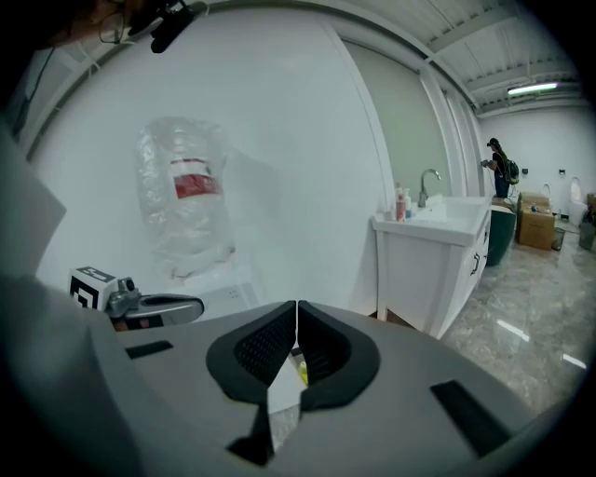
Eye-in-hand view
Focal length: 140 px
the depth at the bottle at (185,201)? Answer in inches. Answer in a sentence. In this image, the depth of the bottle at (185,201) is roughly 11.1 inches.
depth check: the surface at (235,276) beyond the surface at (307,293)? no
Please determine how far apart the surface at (235,276) and the bottle at (185,201) are. Answer in inches. Answer in a sentence. The actual distance between the surface at (235,276) and the bottle at (185,201) is close to 8.9 inches.
the surface at (281,236) or the surface at (195,248) nearer to camera
Answer in a sentence. Looking at the surface at (281,236) and the surface at (195,248), what sits nearer the lens is the surface at (195,248).
What's the distance to the surface at (283,297) from the camera position? Answer in inches. Answer in a sentence. In this image, the depth of the surface at (283,297) is roughly 27.7 inches.
